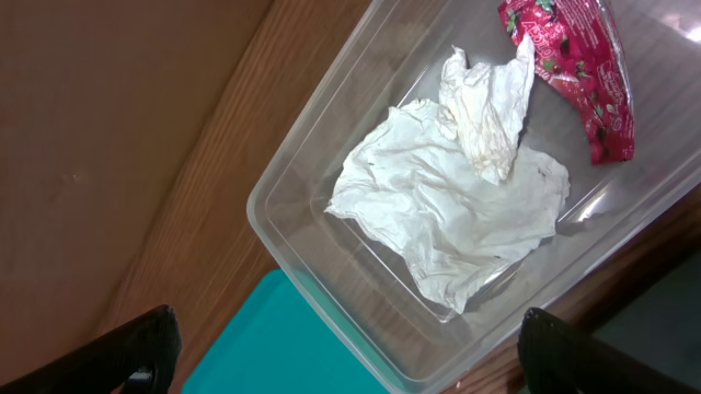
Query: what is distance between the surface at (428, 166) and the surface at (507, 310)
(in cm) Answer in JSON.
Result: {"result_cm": 13.0}
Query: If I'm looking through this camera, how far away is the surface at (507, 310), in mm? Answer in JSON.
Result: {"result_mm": 280}
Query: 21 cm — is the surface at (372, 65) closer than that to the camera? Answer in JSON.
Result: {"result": false}
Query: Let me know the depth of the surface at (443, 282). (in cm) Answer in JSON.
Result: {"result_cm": 27.7}
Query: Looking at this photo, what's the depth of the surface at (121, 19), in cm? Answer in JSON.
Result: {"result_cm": 29.9}
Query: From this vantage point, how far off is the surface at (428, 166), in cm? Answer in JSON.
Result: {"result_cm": 29.4}
